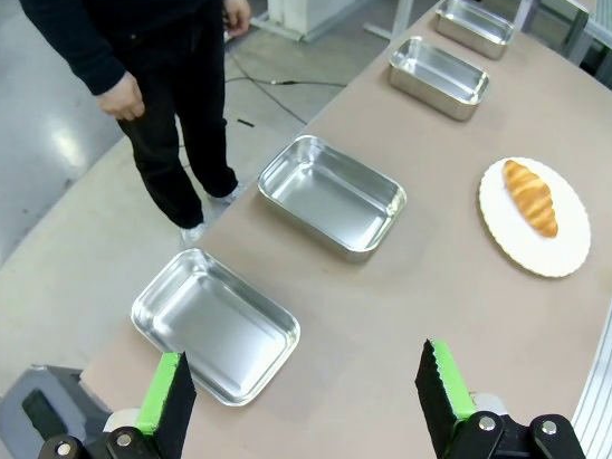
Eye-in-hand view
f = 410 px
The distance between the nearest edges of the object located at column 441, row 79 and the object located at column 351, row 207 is 219 mm.
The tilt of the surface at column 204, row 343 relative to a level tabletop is 1 degree.
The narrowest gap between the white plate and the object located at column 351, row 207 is 140 mm.
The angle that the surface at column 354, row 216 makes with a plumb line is 89 degrees.
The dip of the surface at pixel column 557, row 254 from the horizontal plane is 4 degrees.
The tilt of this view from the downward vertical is 28 degrees.
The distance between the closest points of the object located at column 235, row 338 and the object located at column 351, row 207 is 101 mm.
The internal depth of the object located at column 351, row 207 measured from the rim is 51 mm.
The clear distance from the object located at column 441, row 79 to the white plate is 96 mm.
